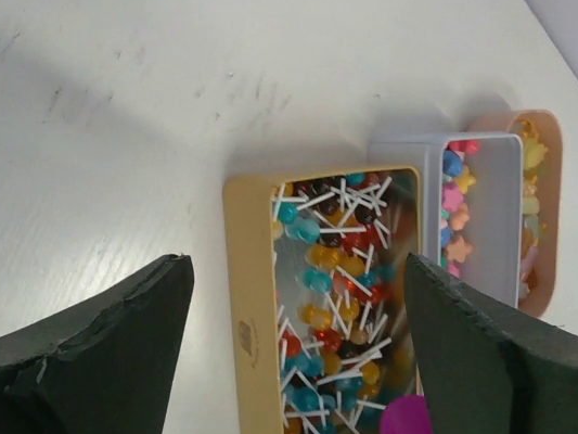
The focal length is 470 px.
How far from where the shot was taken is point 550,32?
448 mm

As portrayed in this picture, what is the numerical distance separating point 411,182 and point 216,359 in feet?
0.54

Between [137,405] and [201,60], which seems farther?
[201,60]

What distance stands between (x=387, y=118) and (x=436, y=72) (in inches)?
2.58

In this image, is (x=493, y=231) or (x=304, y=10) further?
(x=493, y=231)

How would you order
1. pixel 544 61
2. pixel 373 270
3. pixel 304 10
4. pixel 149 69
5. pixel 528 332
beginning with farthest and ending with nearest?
pixel 544 61 → pixel 373 270 → pixel 304 10 → pixel 149 69 → pixel 528 332

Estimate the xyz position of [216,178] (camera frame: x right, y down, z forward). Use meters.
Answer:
(-0.042, -0.022, 0.276)

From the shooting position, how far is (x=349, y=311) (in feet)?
1.08

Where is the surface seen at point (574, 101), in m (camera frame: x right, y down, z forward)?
(0.310, -0.125, 0.497)

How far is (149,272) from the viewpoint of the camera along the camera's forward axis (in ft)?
0.41

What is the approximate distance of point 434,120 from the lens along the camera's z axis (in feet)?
1.23

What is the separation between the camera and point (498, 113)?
0.39 m

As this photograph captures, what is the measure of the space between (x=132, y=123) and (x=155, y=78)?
2.7cm

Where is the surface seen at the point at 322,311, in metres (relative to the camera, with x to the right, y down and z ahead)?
(0.023, 0.064, 0.321)

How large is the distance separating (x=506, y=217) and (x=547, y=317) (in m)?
0.23

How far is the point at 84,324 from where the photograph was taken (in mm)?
89

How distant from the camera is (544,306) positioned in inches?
17.17

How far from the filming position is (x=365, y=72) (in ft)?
1.08

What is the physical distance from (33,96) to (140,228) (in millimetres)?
82

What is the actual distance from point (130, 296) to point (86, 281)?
0.16 m

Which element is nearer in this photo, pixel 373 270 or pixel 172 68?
pixel 172 68

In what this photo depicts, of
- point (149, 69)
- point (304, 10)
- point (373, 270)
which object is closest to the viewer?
point (149, 69)

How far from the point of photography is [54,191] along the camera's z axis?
9.04 inches
